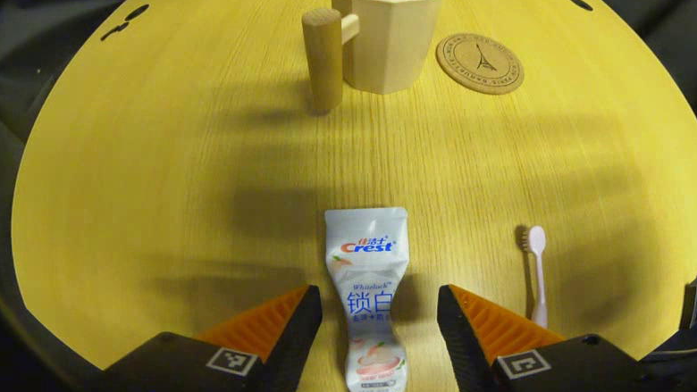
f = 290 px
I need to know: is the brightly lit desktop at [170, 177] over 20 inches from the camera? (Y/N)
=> N
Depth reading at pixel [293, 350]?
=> Looking through the camera, pixel [293, 350] is about 4.0 inches away.
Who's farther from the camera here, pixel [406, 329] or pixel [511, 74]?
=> For pixel [406, 329] versus pixel [511, 74], the deeper object is pixel [511, 74].
